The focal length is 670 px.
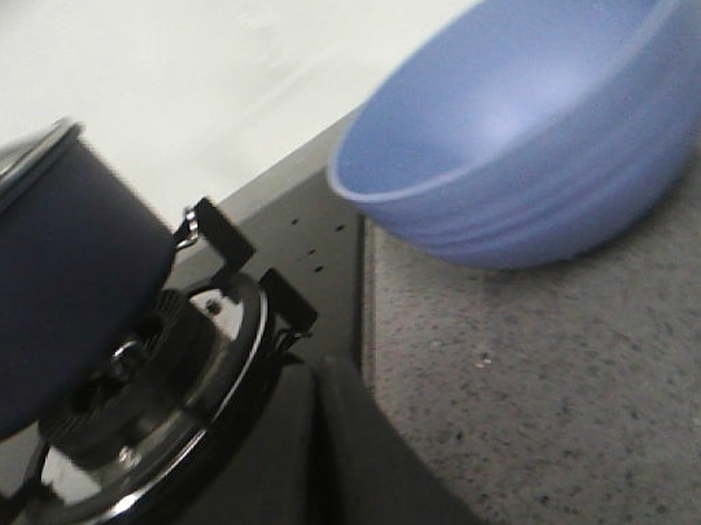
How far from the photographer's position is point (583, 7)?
0.29 m

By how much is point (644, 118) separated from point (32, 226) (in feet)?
0.79

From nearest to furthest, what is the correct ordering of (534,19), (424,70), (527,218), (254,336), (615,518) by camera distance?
(615,518) < (527,218) < (534,19) < (424,70) < (254,336)

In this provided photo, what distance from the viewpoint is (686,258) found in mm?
229

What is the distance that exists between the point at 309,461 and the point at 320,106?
53.0 cm

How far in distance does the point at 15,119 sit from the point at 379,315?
0.45 m

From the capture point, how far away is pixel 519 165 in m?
0.20

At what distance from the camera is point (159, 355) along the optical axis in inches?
13.29

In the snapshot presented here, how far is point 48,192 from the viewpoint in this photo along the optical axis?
0.29m

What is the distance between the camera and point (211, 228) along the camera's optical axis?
41.2cm

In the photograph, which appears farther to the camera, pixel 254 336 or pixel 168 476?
pixel 254 336

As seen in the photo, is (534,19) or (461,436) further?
(534,19)

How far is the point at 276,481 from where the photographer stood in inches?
3.06

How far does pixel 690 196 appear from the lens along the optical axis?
0.25 metres

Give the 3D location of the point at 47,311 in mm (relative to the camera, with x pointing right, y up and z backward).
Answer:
(-132, -22, -291)

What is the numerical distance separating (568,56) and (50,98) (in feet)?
1.51

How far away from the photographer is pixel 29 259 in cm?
28.6

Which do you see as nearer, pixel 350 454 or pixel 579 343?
pixel 350 454

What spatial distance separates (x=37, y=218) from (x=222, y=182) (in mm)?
346

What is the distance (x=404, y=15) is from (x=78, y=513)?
0.43m

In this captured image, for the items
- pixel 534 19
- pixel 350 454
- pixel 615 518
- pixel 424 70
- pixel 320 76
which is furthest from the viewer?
pixel 320 76

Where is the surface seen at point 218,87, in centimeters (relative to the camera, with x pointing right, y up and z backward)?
(-11.6, 15.4, -57.9)

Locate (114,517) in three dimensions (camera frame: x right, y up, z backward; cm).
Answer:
(-11.1, -11.9, -31.9)
